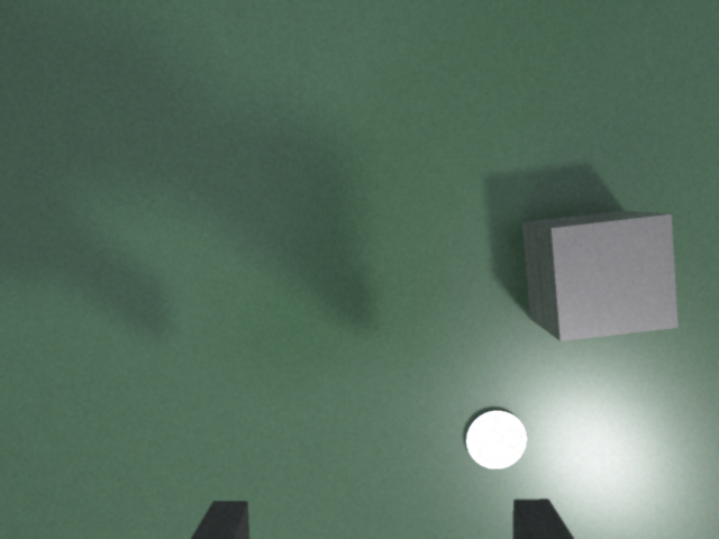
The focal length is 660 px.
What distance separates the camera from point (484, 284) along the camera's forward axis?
0.20 metres

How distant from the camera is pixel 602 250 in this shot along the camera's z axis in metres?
0.17

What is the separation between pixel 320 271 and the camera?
20.4cm

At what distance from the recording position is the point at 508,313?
0.676 ft

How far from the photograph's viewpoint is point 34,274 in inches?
7.99

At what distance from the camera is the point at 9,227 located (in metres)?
0.20

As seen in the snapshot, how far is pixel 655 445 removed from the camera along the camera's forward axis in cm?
21.2

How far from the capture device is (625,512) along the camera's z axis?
21.5 centimetres

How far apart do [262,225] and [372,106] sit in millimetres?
49

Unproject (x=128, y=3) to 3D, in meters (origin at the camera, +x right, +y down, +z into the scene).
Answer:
(-0.068, -0.078, 0.193)

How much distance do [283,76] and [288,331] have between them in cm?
7.8

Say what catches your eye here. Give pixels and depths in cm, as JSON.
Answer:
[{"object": "coin", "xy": [495, 438], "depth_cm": 20.9}, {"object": "block", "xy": [601, 274], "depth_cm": 17.5}]

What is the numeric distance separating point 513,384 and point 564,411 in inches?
0.74

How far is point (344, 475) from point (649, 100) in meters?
0.15

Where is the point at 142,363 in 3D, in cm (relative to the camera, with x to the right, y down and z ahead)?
(-6.8, 3.0, 20.7)
